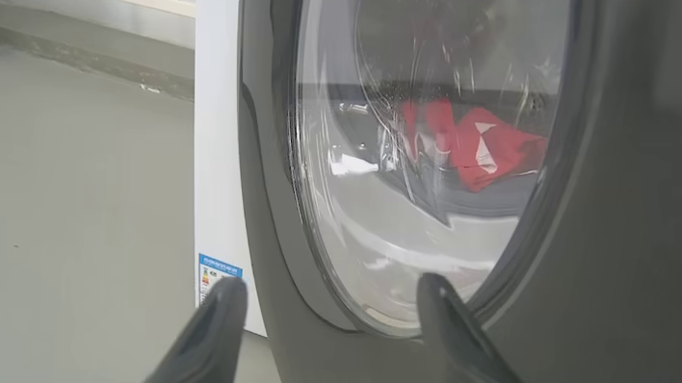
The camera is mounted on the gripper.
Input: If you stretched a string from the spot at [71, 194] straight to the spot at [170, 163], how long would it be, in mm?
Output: Estimated: 207 mm.
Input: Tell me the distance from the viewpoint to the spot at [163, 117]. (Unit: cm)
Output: 116.7 cm.
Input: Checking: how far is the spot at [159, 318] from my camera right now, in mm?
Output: About 656 mm from the camera.
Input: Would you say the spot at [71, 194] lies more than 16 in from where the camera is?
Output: yes
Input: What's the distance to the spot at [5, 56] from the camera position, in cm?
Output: It's about 139.4 cm away.
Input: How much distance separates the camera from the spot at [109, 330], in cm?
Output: Looks like 62.4 cm.
